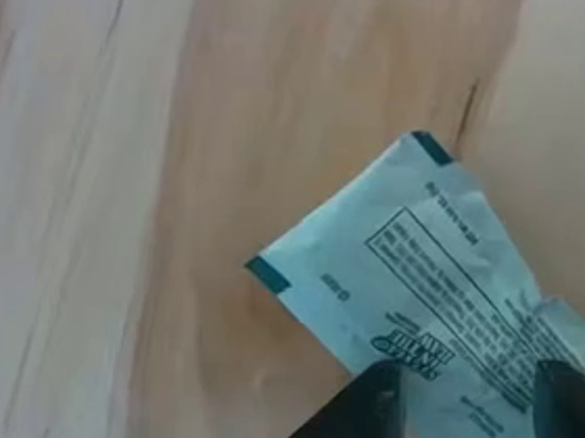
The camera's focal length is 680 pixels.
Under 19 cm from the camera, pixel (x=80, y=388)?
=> Yep
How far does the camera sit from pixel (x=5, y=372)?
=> Around 10.3 cm
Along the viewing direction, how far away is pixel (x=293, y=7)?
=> Around 9.3 cm
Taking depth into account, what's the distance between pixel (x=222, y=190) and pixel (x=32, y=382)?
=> Around 3.9 cm
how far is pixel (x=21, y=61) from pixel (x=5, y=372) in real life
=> Around 4.3 cm
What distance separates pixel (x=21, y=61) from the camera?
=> Around 9.4 cm
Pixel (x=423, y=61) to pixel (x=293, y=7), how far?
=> Around 1.9 cm
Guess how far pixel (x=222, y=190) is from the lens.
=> Around 9.8 cm
